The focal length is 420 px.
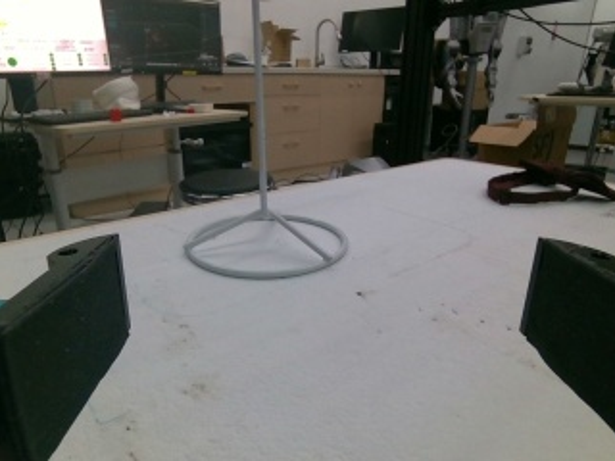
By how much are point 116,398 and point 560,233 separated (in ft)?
1.29

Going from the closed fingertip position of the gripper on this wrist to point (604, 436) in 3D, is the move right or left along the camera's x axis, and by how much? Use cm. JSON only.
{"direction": "right", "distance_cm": 11.8}

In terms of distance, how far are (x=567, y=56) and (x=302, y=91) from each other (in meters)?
3.12

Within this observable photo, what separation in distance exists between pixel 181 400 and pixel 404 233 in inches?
10.41

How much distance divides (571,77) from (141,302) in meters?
5.39

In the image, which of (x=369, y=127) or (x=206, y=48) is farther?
(x=369, y=127)

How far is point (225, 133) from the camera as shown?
2.84m

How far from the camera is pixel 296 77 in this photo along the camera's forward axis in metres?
3.08

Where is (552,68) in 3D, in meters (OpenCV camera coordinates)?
(2.577, -1.713, 4.530)

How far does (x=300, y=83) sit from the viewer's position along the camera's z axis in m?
3.12

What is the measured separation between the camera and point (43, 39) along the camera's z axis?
4.609 feet

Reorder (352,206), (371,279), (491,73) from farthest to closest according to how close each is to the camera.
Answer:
1. (491,73)
2. (352,206)
3. (371,279)

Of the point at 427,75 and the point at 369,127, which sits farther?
the point at 369,127

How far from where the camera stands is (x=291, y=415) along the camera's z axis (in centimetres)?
17.9

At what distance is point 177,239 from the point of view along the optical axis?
37.0 cm

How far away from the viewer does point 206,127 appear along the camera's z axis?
2.71 metres

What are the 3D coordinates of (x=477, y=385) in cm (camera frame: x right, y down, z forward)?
(8.0, 7.3, 20.1)

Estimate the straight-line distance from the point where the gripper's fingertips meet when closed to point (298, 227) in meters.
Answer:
0.29

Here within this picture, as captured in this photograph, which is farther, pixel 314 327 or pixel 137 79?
pixel 137 79

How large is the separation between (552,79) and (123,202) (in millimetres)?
4498

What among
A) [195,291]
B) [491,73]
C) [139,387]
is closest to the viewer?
[139,387]

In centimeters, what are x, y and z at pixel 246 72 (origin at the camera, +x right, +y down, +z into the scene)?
(-41.4, -107.8, 281.4)

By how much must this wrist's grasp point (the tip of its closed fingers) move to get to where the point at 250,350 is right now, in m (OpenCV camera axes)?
(-0.033, 0.056, 0.107)

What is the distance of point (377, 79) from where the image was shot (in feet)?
11.84

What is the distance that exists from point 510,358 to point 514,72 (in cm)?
521.4

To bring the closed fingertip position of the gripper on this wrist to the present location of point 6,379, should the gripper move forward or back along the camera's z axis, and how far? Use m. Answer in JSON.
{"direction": "back", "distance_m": 0.060}

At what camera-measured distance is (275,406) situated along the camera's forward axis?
0.605ft
